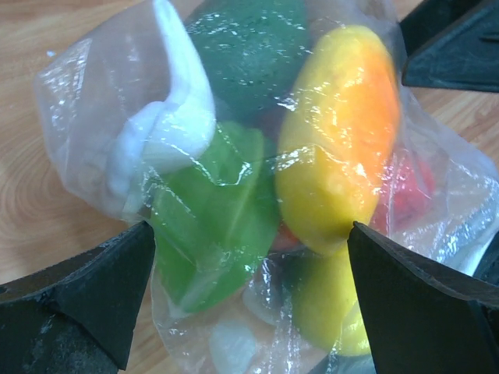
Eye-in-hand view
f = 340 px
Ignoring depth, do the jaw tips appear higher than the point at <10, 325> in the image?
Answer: yes
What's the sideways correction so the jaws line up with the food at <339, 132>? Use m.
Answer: 0.038 right
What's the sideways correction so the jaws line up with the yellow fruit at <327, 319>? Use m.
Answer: 0.035 right
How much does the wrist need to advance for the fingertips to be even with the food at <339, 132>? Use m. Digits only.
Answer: 0.030
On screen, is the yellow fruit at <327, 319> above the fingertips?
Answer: no
